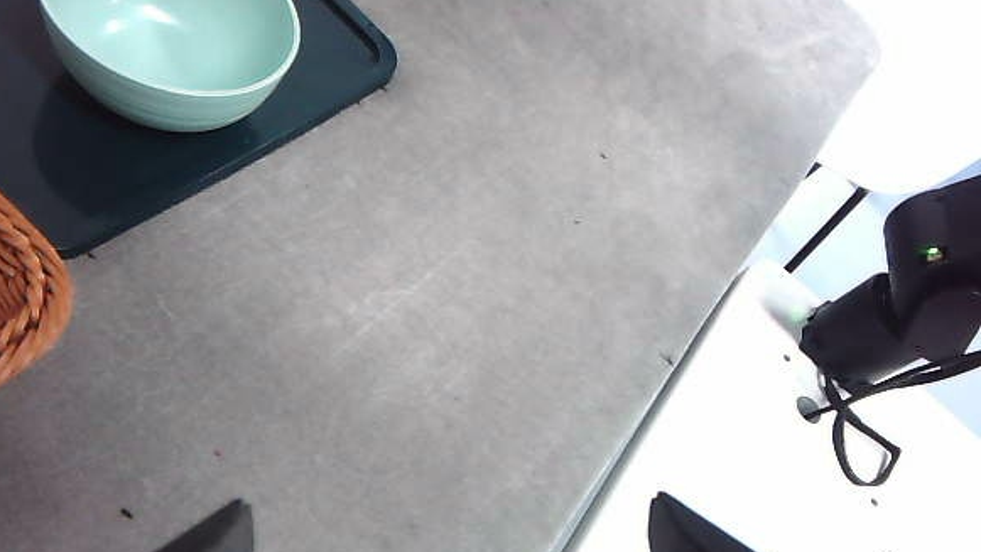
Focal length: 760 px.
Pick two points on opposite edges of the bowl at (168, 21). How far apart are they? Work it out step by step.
Physical size ≈ 11.7 cm
Opposite edges: (48, 30), (299, 30)
Size in the image = 299 − 48 = 251 px
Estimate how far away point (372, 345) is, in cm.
39.6
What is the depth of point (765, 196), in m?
0.61
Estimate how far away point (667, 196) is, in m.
0.56
